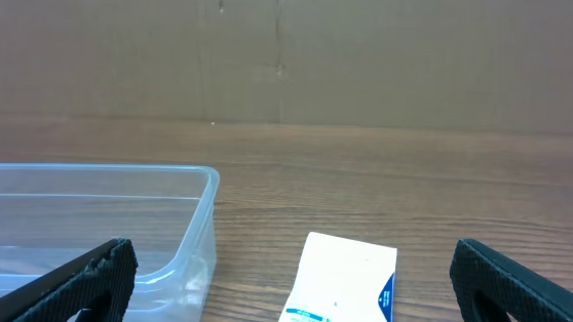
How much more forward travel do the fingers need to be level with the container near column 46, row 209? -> Approximately 9.1 inches
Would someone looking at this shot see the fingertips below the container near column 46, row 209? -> Yes
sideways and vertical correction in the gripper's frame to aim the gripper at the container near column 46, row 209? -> Left 10.8 inches; down 6.3 inches
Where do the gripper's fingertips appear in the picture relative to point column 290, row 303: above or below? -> Above
